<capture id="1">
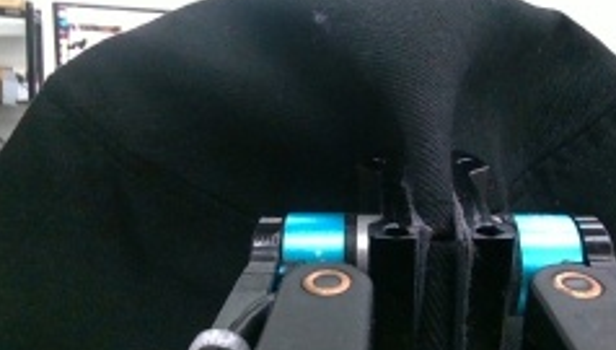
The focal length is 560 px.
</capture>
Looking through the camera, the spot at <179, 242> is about 0.150 metres away.
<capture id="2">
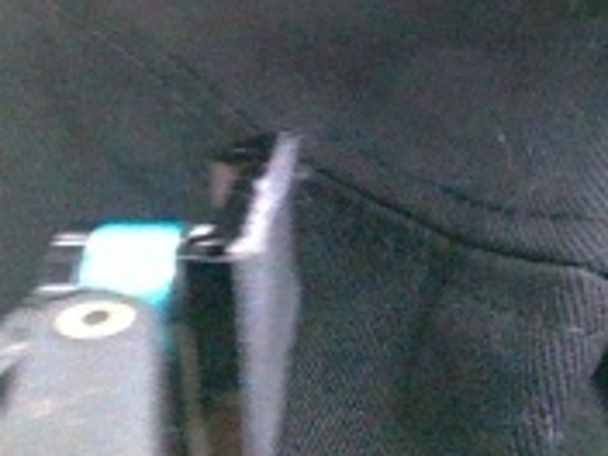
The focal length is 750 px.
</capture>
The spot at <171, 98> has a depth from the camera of 0.119 metres.
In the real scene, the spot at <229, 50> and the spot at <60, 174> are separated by 0.033 metres, point to point.
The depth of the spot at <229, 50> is 0.120 metres.
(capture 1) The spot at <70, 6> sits 1.476 metres from the camera.
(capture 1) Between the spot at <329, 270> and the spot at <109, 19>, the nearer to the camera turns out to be the spot at <329, 270>.
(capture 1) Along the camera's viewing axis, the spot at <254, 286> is 0.083 metres out.
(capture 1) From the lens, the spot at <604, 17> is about 3.275 metres away.
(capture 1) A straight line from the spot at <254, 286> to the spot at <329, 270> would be 0.013 metres long.
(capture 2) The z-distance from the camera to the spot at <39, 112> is 0.133 metres.
